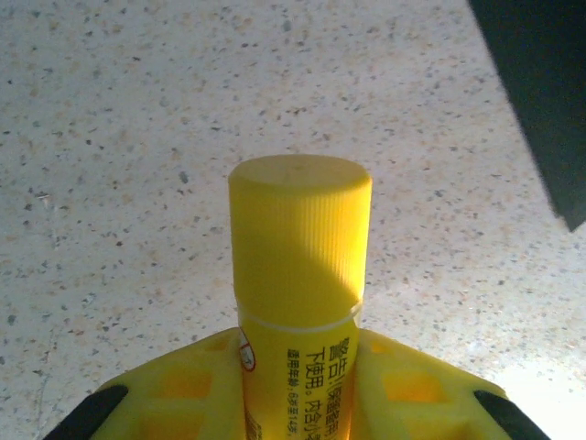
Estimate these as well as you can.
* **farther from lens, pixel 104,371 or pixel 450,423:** pixel 104,371
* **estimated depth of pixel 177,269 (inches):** 7
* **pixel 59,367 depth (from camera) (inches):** 6
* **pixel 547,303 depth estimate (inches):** 9
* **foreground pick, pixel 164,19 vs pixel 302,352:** pixel 302,352
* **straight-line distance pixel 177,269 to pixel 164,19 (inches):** 4
